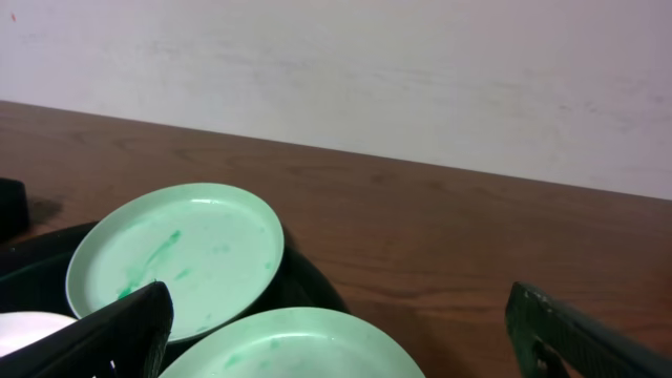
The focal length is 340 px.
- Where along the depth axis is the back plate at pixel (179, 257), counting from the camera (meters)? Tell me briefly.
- 0.318 m or so.
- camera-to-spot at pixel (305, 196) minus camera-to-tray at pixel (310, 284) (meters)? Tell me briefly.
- Estimated 0.152 m.
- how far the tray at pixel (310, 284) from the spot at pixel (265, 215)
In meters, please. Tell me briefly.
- It comes to 0.087 m.
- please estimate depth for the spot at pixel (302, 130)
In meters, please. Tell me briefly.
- 0.615 m from the camera.
